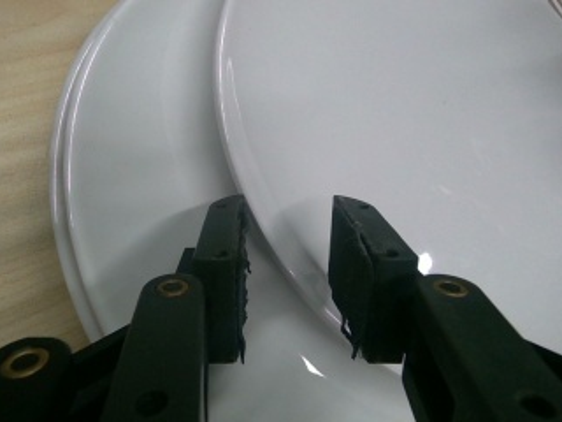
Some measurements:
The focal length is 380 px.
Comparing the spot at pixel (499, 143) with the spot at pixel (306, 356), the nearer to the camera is the spot at pixel (306, 356).
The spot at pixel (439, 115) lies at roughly 18 cm from the camera.
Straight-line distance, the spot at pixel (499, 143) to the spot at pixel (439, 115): 4 cm.
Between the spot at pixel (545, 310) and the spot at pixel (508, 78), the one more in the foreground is the spot at pixel (545, 310).
